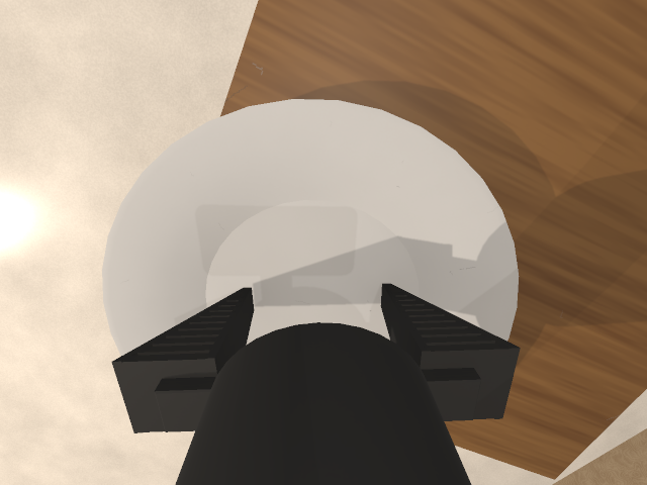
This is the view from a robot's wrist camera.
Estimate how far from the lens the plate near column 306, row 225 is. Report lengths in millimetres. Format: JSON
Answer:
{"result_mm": 151}
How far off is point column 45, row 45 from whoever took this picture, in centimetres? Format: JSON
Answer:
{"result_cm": 12.8}
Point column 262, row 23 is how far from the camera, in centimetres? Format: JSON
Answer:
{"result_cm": 12.6}
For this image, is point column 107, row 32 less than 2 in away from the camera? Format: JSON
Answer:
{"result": false}
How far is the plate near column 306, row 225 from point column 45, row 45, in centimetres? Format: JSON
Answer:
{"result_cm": 12.6}
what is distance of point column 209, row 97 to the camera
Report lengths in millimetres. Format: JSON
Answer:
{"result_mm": 136}
